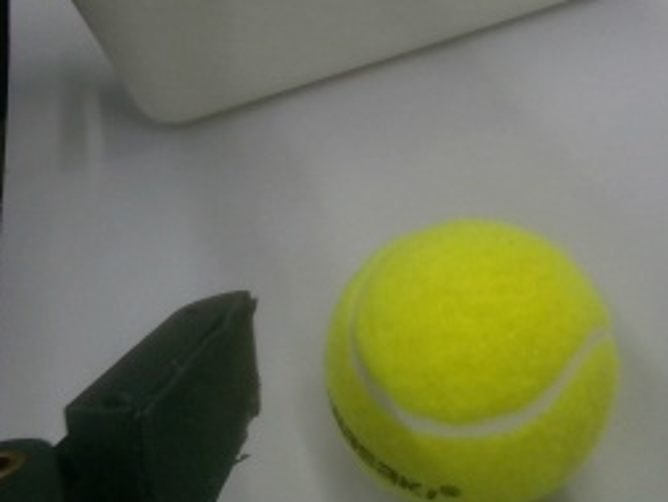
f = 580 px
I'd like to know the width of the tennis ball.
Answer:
2.3 in, roughly.
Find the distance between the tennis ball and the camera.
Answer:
Its depth is about 4.1 in.
